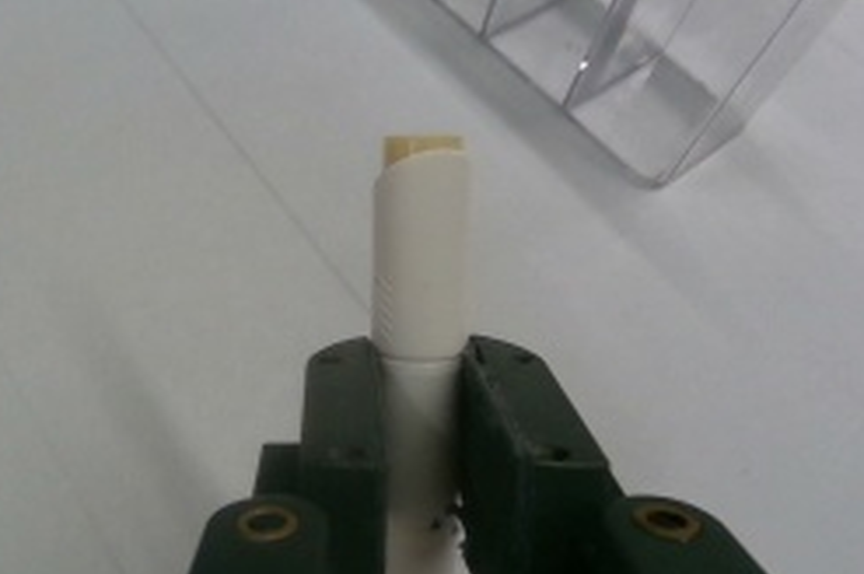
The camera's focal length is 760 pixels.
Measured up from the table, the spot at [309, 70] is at 0 mm.
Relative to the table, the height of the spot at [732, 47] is 60 mm.
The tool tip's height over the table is 86 mm.
